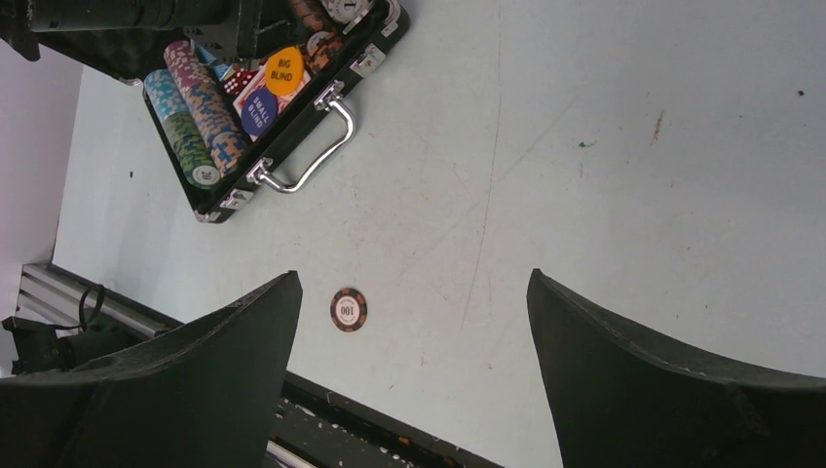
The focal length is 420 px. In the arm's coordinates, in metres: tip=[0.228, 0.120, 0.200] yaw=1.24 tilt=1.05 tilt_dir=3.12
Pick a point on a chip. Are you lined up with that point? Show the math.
Chip: at (348, 307)
Going straight down, the gripper lands at: (531, 274)
Offset right in the picture ≈ -0.168 m
Offset up in the picture ≈ -0.032 m
Picture right, in the arm's axes = (cos(yaw), sin(yaw)) = (cos(1.24), sin(1.24)) = (0.325, 0.946)
Picture up, in the arm's axes = (-sin(yaw), cos(yaw)) = (-0.946, 0.325)
Move = offset right × picture right + offset up × picture up = -0.168 × (0.325, 0.946) + (-0.032) × (-0.946, 0.325) = (-0.024, -0.169) m
New position = tip + move = (0.228, 0.120) + (-0.024, -0.169) = (0.204, -0.049) m
Distance to move = √((-0.024)² + (-0.169)²) = 0.171 m
Lined up (within 0.02 m)? 0.171 ≥ 0.02, so no
